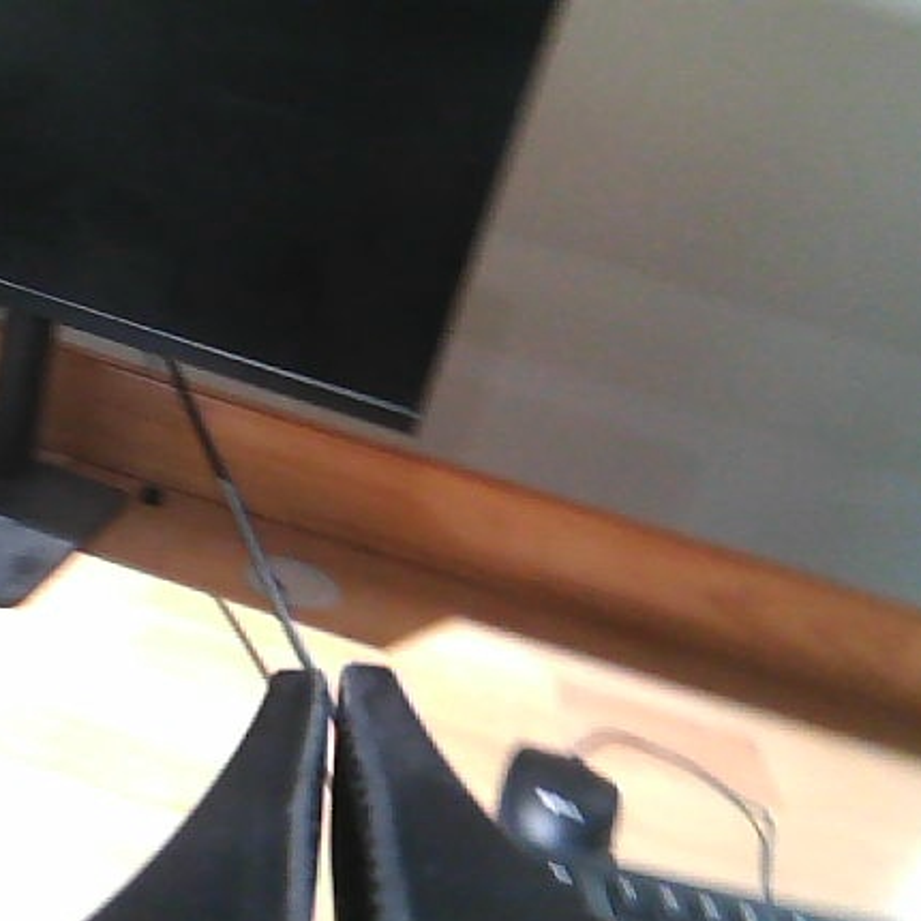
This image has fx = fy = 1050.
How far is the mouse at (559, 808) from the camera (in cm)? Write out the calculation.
True size ≈ 5.3 cm
Endpoints: (502, 795), (615, 821)
Size in the image = √((615 - 502)² + (821 - 795)²) = 116 px
Depth = focal length · true size / size in the image = 1050 · 5.3 / 116 = 48.0 cm
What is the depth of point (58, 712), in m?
0.528
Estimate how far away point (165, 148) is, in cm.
55.5
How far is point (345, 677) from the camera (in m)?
0.111
